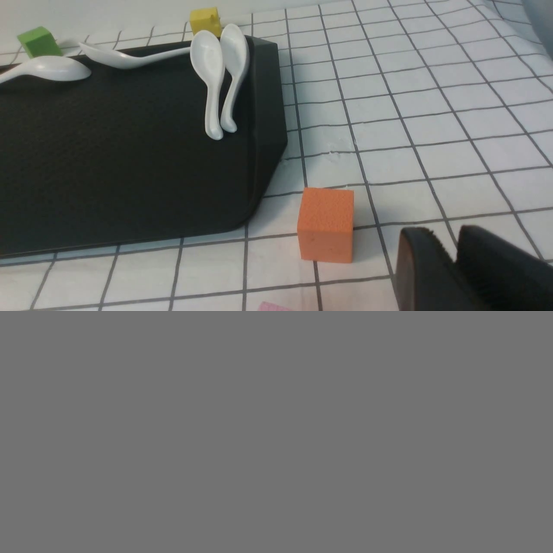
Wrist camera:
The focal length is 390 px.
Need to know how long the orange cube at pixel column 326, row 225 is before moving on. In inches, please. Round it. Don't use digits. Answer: two inches
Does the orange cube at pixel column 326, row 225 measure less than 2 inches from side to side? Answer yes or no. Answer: yes
